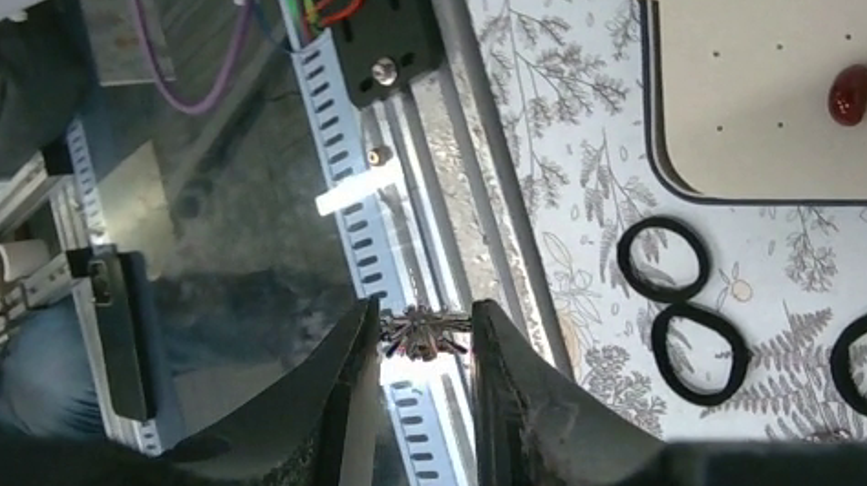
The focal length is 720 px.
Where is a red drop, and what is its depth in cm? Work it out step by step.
Position in the image: (849, 92)
Opposite edges: (842, 125), (854, 66)
Apparent span = sqrt((854 - 842)**2 + (125 - 66)**2) = 60 px
Real span ~ 1.8 cm
Distance from the camera = focal length * real span / apparent span = 720 * 1.8 / 60 = 21.6 cm
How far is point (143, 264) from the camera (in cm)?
63.8
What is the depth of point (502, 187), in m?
0.36
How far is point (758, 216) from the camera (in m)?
0.28
